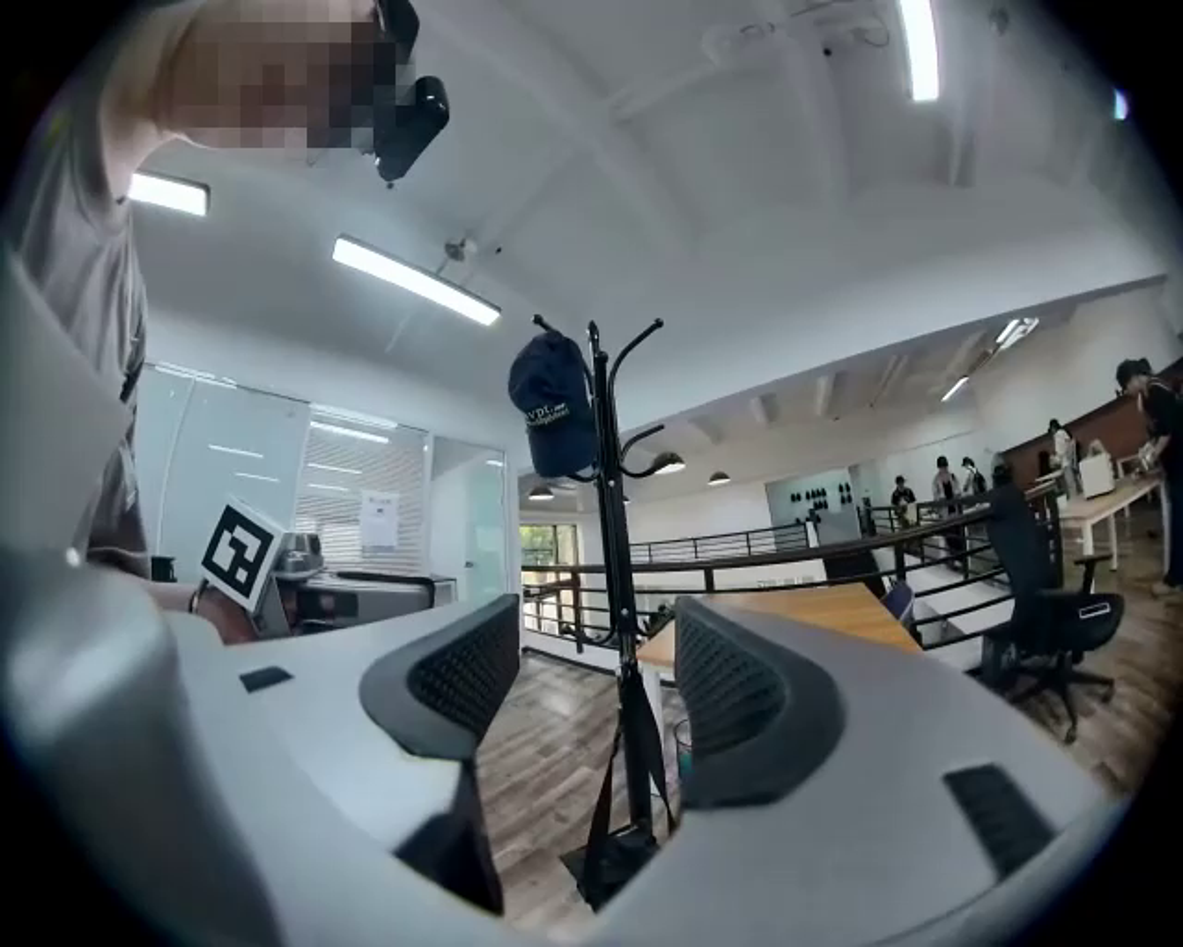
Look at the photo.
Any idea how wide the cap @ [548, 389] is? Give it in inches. 4 inches.
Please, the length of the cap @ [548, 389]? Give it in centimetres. 25 centimetres.
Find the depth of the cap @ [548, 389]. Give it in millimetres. 447 millimetres.
